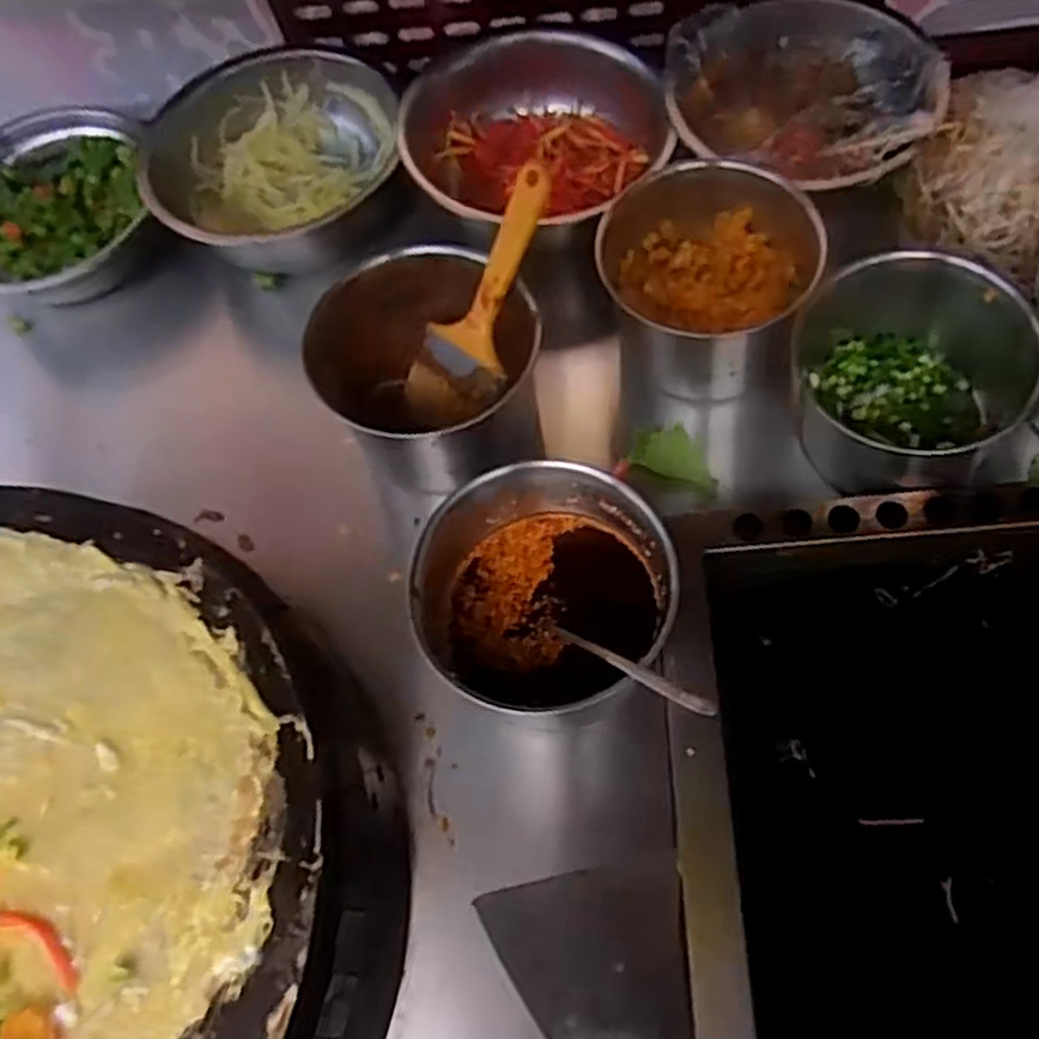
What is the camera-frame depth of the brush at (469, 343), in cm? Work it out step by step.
Edge pixels: (543, 166), (431, 423)
Real size parallel to the image plane ~ 18.3 cm
Size in pixels = sqrt((543 - 431)**2 + (423 - 166)**2) = 280 px
Focal length ~ 870 px
Depth = focal length * real size / size in pixels = 870 * 18.3 / 280 = 56.9 cm
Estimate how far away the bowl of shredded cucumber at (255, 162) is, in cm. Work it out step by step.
Edge pixels: (137, 162), (400, 162)
Real size parallel to the image plane ~ 20.5 cm
Size in pixels = 400 - 137 = 263 px
Depth = focal length * real size / size in pixels = 870 * 20.5 / 263 = 67.8 cm
